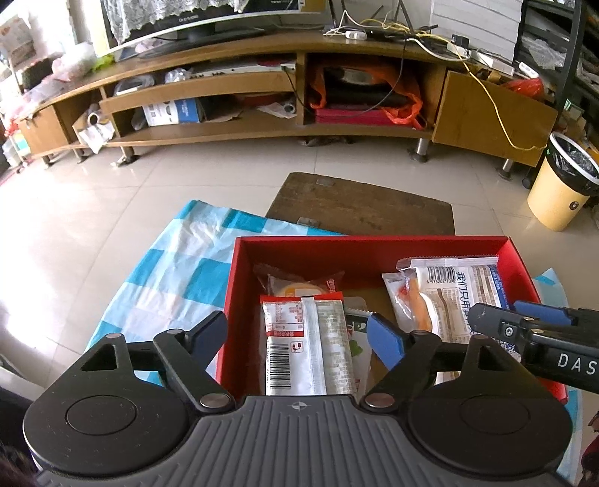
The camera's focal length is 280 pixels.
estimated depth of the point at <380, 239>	239 mm.
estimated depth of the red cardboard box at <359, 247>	246 mm.
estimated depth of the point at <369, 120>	747 mm.
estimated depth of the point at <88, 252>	696 mm.
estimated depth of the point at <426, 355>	81 mm.
